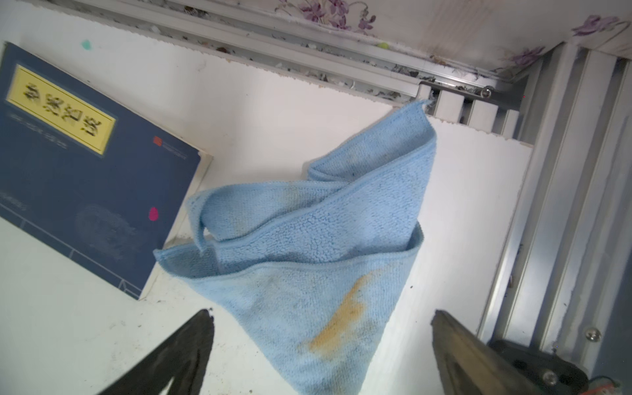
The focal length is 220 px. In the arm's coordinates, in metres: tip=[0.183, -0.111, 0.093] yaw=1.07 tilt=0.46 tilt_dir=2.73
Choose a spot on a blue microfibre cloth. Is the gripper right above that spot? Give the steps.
Blue microfibre cloth: at (303, 261)
Where the gripper would land: (321, 274)
Offset right in the image ≈ -0.012 m
Offset up in the image ≈ 0.008 m
Image right, in the arm's axes = (cos(yaw), sin(yaw)) = (cos(1.07), sin(1.07)) = (0.480, 0.877)
Image up, in the arm's axes = (-sin(yaw), cos(yaw)) = (-0.877, 0.480)
Move = offset right × image right + offset up × image up = -0.012 × (0.480, 0.877) + 0.008 × (-0.877, 0.480) = (-0.013, -0.007) m
Goal = tip + move = (0.183, -0.111) + (-0.013, -0.007) = (0.170, -0.118) m
Length of the move = √((-0.013)² + (-0.007)²) = 0.015 m
Lined up (within 0.02 m)? 0.015 < 0.02, so yes
